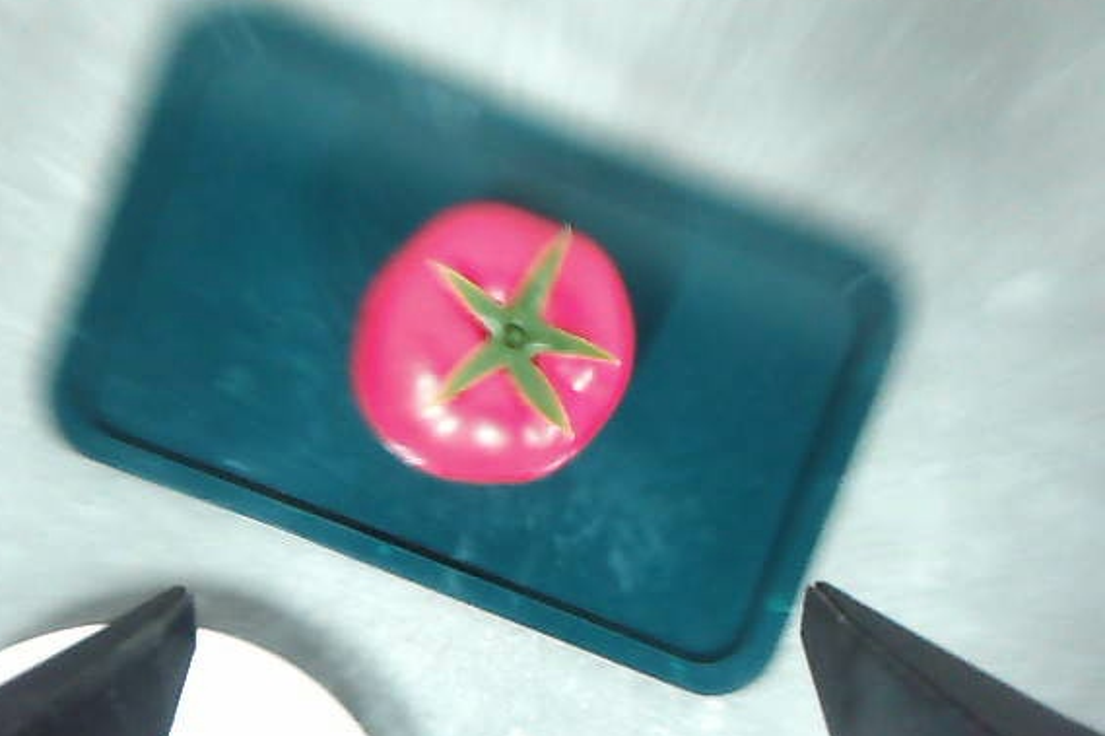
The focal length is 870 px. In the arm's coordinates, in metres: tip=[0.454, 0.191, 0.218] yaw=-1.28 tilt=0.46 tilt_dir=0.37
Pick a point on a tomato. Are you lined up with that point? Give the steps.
Tomato: pixel (494, 333)
Where the gripper would land: (518, 533)
Gap right in the picture ≈ -0.007 m
Gap up in the picture ≈ 0.057 m
Picture right, in the arm's axes = (cos(yaw), sin(yaw)) = (cos(-1.28), sin(-1.28)) = (0.287, -0.958)
Picture up, in the arm's axes = (-sin(yaw), cos(yaw)) = (0.958, 0.287)
Move = gap right × picture right + gap up × picture up = -0.007 × (0.287, -0.958) + 0.057 × (0.958, 0.287) = (0.053, 0.023) m
Target = tip + move = (0.454, 0.191) + (0.053, 0.023) = (0.507, 0.214) m
Distance to move = √(0.053² + 0.023²) = 0.058 m
Lined up (within 0.02 m)? 0.058 ≥ 0.02, so no
